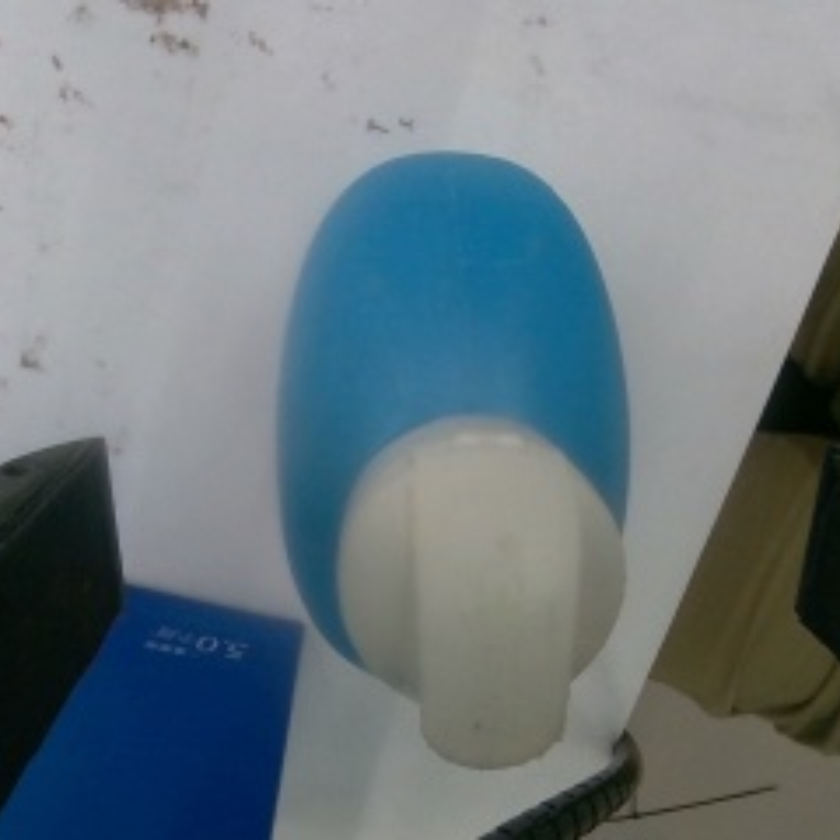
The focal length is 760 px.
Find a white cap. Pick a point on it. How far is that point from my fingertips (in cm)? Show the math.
Where the fingertips would meet: pixel (446, 471), depth ~ 11.4 cm
White cap: pixel (481, 547), depth ~ 7.7 cm
Ahead = object depth - fingertip depth = 7.7 - 11.4 = -3.7 cm
Right of the fingertips ~ 0.0 cm
Down from the fingertips ~ 0.5 cm
Distance = sqrt(ahead**2 + right**2 + down**2) = sqrt((-3.7)**2 + 0.0**2 + 0.5**2) = 3.7 cm
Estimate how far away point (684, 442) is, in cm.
27.8
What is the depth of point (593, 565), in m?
0.081
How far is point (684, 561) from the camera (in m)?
0.290
